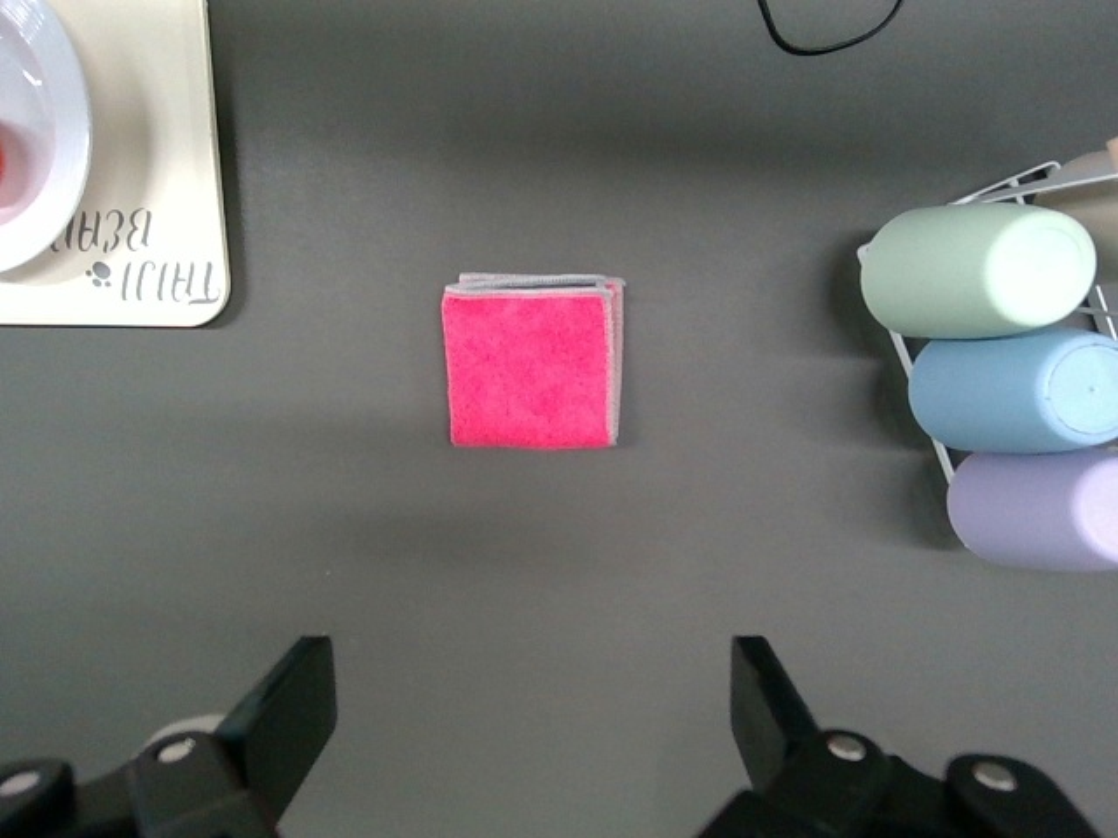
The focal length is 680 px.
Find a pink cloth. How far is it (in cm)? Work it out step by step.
Pixel: (533, 341)
Edges: (448, 361), (621, 361)
Span in the image = 621 − 448 = 173 px
Actual span ≈ 12.2 cm
Distance = focal length × actual span / span in the image = 680 × 12.2 / 173 = 48.0 cm
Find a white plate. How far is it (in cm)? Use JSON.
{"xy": [44, 96], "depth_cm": 48.2}
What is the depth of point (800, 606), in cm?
50.8
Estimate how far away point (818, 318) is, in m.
0.47
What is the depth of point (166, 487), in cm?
53.9
